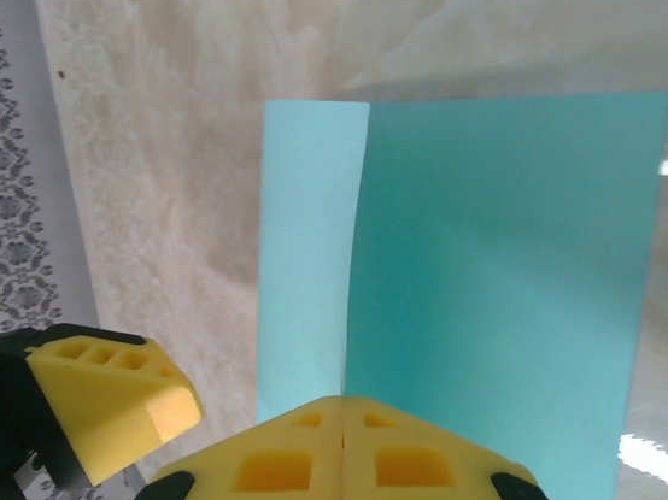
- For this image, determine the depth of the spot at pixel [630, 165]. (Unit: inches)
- Its depth is about 3.6 inches.
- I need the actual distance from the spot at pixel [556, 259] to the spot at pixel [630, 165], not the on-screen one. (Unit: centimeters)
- The distance is about 2.5 centimeters.
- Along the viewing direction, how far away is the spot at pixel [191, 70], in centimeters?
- Looks like 23.9 centimeters.
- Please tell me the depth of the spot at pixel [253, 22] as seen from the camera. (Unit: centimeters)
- I'd estimate 18.5 centimeters.
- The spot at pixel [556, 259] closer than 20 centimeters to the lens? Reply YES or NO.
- YES
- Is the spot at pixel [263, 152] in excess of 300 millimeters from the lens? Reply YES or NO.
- NO
